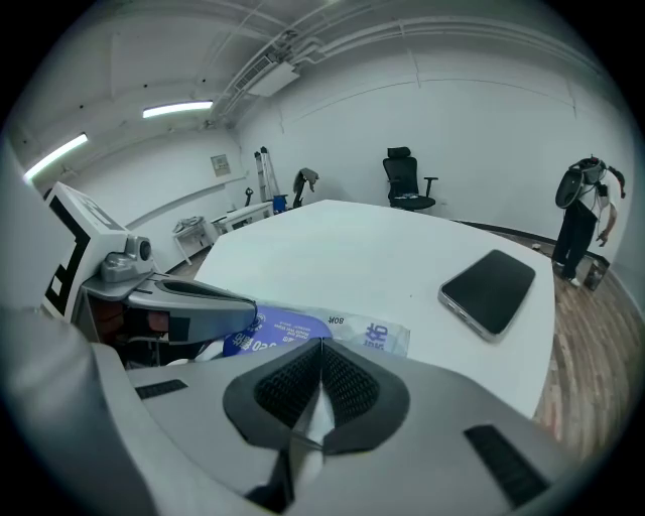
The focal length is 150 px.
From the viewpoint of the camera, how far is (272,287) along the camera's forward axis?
22.4cm

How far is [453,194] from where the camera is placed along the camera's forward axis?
1663 mm

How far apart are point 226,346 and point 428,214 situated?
2698 mm

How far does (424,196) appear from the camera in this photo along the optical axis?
74.99 inches

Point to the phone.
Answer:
[489,288]

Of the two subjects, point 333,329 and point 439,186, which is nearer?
point 333,329

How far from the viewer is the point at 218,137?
263.3 centimetres

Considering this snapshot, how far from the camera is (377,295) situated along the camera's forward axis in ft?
0.553

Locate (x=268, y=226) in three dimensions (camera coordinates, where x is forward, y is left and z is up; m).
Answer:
(0.566, 0.212, 0.143)

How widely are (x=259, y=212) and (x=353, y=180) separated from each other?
1.710 meters

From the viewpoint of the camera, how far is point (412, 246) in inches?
9.48

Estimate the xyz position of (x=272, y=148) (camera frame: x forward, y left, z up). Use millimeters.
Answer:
(2762, 1094, 2485)

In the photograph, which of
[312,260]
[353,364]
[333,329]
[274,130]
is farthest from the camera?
[274,130]

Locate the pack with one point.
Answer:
(301, 328)

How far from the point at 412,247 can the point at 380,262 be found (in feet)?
0.244

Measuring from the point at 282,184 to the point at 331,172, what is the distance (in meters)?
1.262

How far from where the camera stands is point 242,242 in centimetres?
46.6

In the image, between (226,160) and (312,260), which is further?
(226,160)

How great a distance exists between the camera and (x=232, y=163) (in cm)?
312.3
